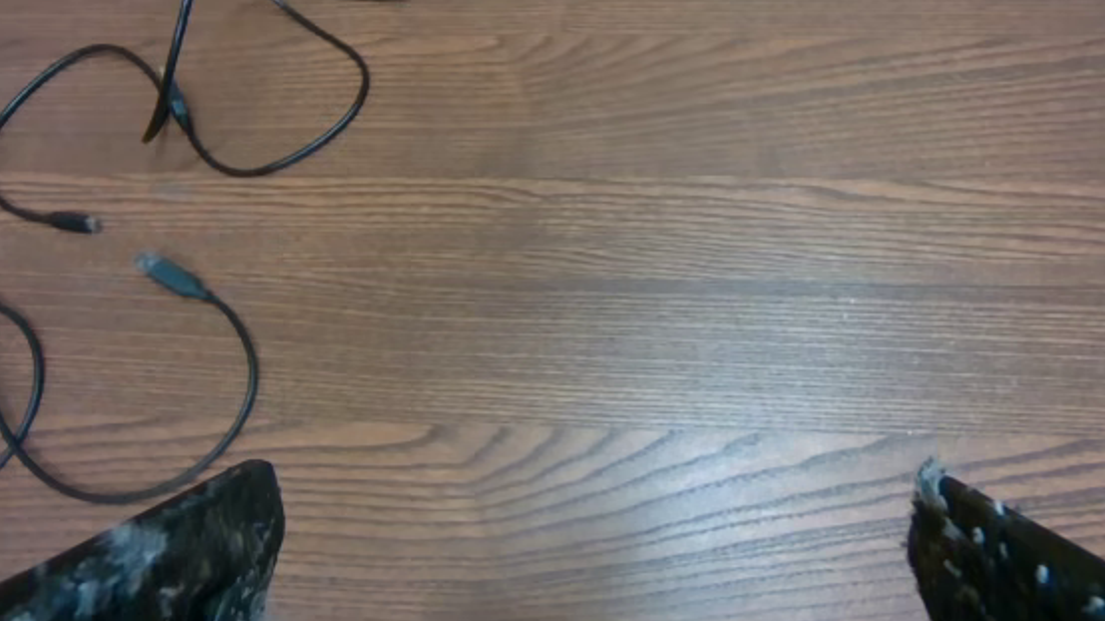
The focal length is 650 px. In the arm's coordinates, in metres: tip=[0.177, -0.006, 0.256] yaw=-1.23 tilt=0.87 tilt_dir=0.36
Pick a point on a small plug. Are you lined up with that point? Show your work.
Small plug: at (156, 268)
Going straight down, the gripper lands at: (610, 542)
Offset right in the picture ≈ -0.283 m
Offset up in the picture ≈ 0.154 m
Picture right, in the arm's axes = (cos(yaw), sin(yaw)) = (cos(-1.23), sin(-1.23)) = (0.334, -0.942)
Picture up, in the arm's axes = (-sin(yaw), cos(yaw)) = (0.942, 0.334)
Move = offset right × picture right + offset up × picture up = -0.283 × (0.334, -0.942) + 0.154 × (0.942, 0.334) = (0.051, 0.318) m
Goal = tip + move = (0.177, -0.006) + (0.051, 0.318) = (0.228, 0.312) m
Length of the move = √(0.051² + 0.318²) = 0.322 m
Lined up (within 0.02 m)? 0.322 ≥ 0.02, so no
